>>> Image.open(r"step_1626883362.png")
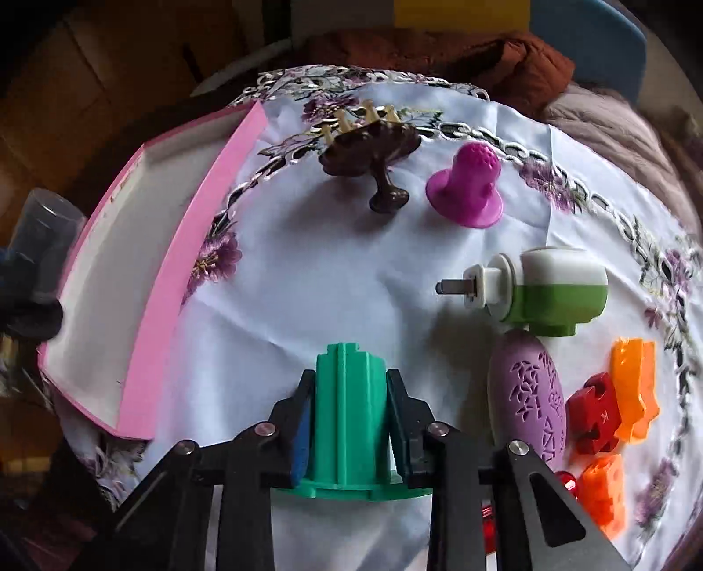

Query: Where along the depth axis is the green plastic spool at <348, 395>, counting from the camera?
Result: The camera depth at the green plastic spool at <348, 395> is 9.1 cm.
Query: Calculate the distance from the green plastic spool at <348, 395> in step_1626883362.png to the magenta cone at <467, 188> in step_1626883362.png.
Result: The straight-line distance between the green plastic spool at <348, 395> in step_1626883362.png and the magenta cone at <467, 188> in step_1626883362.png is 13.9 cm.
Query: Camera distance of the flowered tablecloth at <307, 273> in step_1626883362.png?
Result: The z-distance from the camera to the flowered tablecloth at <307, 273> in step_1626883362.png is 15.2 cm.
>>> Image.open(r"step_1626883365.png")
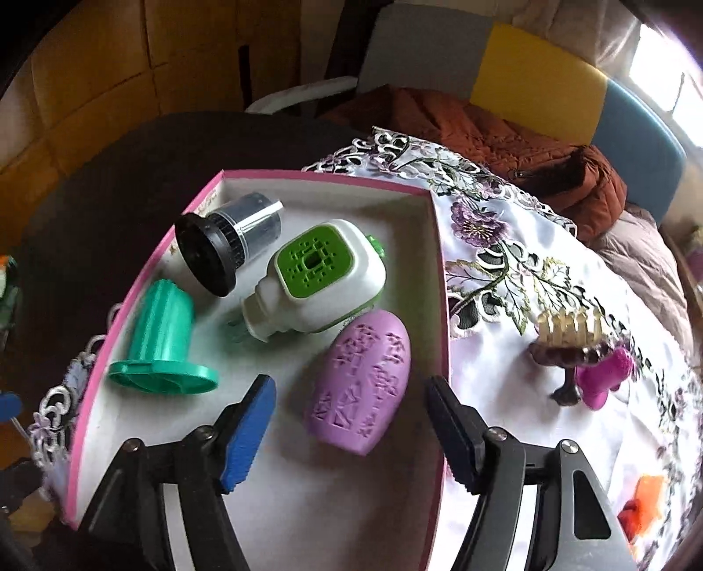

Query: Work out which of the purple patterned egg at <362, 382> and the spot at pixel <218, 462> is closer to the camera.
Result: Checking the purple patterned egg at <362, 382> against the spot at pixel <218, 462>, the one with less depth is the spot at pixel <218, 462>.
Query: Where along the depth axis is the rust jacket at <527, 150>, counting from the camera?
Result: The depth of the rust jacket at <527, 150> is 41.3 cm.
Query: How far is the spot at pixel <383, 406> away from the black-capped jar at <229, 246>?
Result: The straight-line distance between the spot at pixel <383, 406> and the black-capped jar at <229, 246> is 11.5 cm.
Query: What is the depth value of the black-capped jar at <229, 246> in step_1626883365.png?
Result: The camera depth at the black-capped jar at <229, 246> in step_1626883365.png is 13.5 cm.
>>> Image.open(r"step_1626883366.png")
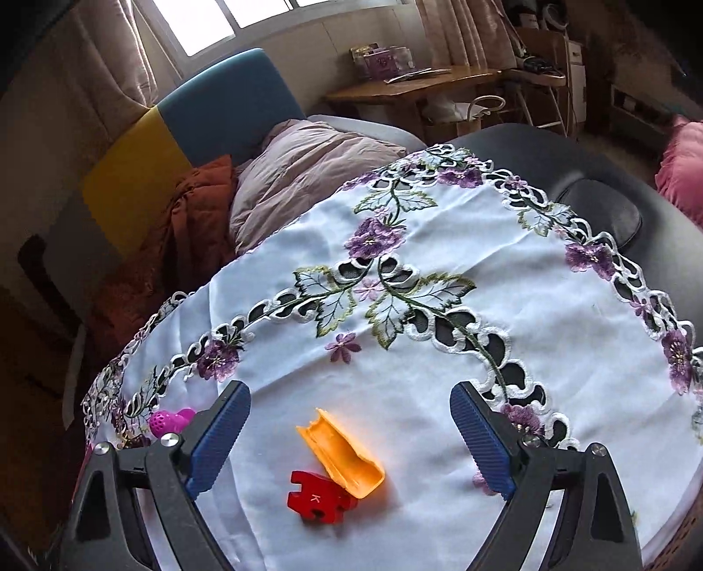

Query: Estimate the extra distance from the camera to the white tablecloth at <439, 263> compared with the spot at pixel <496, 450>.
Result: Relative to the spot at pixel <496, 450>, the white tablecloth at <439, 263> is further back by 16.7 cm.
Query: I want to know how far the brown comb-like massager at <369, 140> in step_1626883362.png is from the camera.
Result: The distance from the camera to the brown comb-like massager at <369, 140> in step_1626883362.png comes out to 12.4 cm.
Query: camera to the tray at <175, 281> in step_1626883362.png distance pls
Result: Looking through the camera, the tray at <175, 281> in step_1626883362.png is about 14.1 cm away.
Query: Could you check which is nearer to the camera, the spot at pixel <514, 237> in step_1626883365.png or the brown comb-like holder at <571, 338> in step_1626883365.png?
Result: Between the spot at pixel <514, 237> in step_1626883365.png and the brown comb-like holder at <571, 338> in step_1626883365.png, the one closer to the camera is the brown comb-like holder at <571, 338> in step_1626883365.png.
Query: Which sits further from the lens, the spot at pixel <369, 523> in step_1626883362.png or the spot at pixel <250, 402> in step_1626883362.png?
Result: Checking the spot at pixel <250, 402> in step_1626883362.png against the spot at pixel <369, 523> in step_1626883362.png, the farther from the camera turns out to be the spot at pixel <250, 402> in step_1626883362.png.
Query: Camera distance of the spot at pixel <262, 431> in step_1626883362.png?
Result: The z-distance from the camera to the spot at pixel <262, 431> in step_1626883362.png is 7.5 cm.
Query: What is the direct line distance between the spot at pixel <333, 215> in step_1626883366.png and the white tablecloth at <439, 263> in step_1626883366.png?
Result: The distance from the spot at pixel <333, 215> in step_1626883366.png to the white tablecloth at <439, 263> in step_1626883366.png is 15.7 cm.
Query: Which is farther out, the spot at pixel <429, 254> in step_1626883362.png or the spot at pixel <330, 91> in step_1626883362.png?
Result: Seen from the camera, of the spot at pixel <429, 254> in step_1626883362.png and the spot at pixel <330, 91> in step_1626883362.png the further one is the spot at pixel <330, 91> in step_1626883362.png.
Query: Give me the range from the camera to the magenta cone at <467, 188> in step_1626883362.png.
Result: The z-distance from the camera to the magenta cone at <467, 188> in step_1626883362.png is 14.5 cm.
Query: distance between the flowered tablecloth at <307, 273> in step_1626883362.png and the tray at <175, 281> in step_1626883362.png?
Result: The distance from the flowered tablecloth at <307, 273> in step_1626883362.png to the tray at <175, 281> in step_1626883362.png is 8.4 cm.
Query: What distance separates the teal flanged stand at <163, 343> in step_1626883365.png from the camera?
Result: The z-distance from the camera to the teal flanged stand at <163, 343> in step_1626883365.png is 11.4 cm.
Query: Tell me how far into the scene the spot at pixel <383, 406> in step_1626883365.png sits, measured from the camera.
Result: Looking through the camera, the spot at pixel <383, 406> in step_1626883365.png is about 11.6 cm away.
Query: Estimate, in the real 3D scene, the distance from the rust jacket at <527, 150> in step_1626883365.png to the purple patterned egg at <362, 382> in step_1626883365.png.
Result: The distance from the rust jacket at <527, 150> in step_1626883365.png to the purple patterned egg at <362, 382> in step_1626883365.png is 60.6 cm.
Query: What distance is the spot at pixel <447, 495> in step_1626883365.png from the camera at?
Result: The spot at pixel <447, 495> in step_1626883365.png lies at roughly 11.3 cm from the camera.
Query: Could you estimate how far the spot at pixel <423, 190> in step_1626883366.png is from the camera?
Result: Relative to the camera, the spot at pixel <423, 190> in step_1626883366.png sits at a depth of 30.0 cm.
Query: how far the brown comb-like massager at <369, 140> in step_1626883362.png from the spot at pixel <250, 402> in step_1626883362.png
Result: Measured in 3D, the distance from the brown comb-like massager at <369, 140> in step_1626883362.png to the spot at pixel <250, 402> in step_1626883362.png is 15.1 cm.
